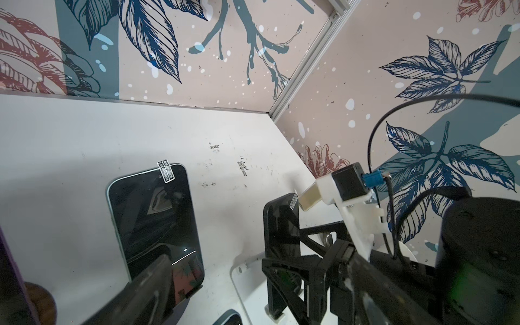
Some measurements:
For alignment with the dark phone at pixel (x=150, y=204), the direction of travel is left.
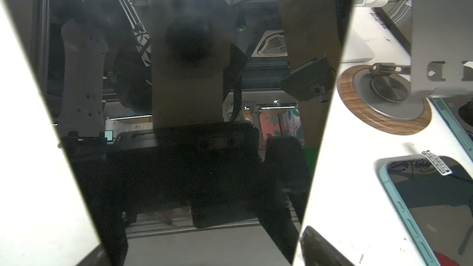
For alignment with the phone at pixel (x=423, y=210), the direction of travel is right.
